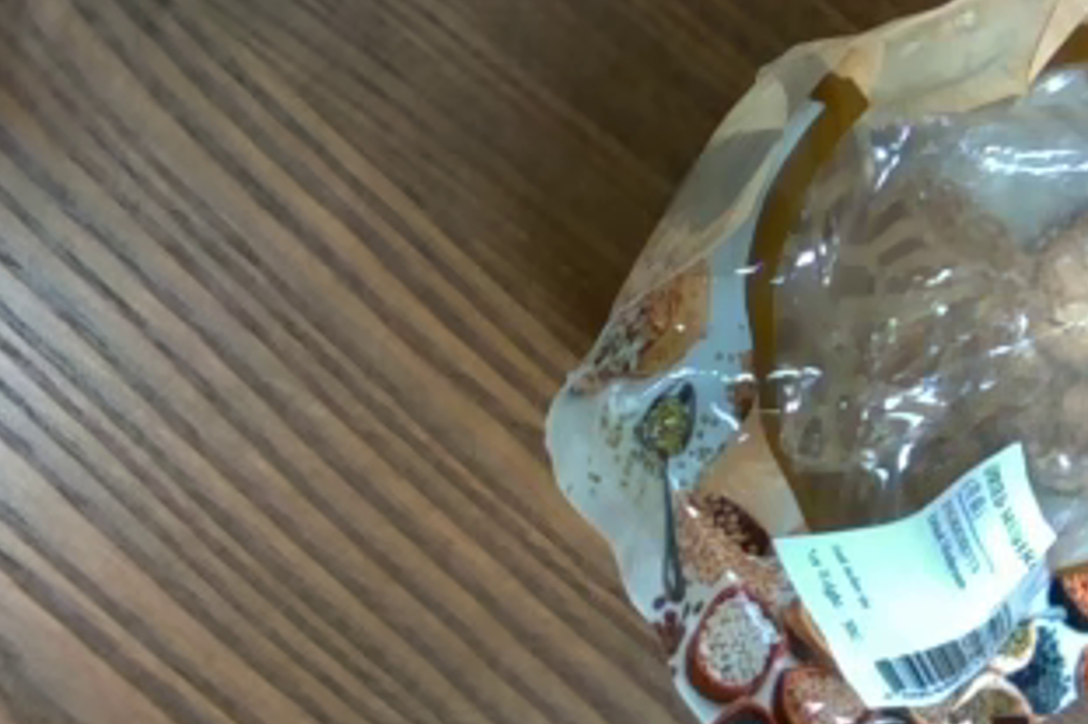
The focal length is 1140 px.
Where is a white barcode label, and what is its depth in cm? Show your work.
Location: (921, 585)
Edges: (823, 634), (1047, 543)
Apparent size = √((1047 - 823)² + (634 - 543)²) = 242 px
Real size ≈ 3.7 cm
Distance from the camera = focal length × real size / apparent size = 1140 × 3.7 / 242 = 17.4 cm
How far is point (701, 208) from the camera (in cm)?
15.3
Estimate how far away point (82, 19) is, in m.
0.18
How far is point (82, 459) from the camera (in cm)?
19.7
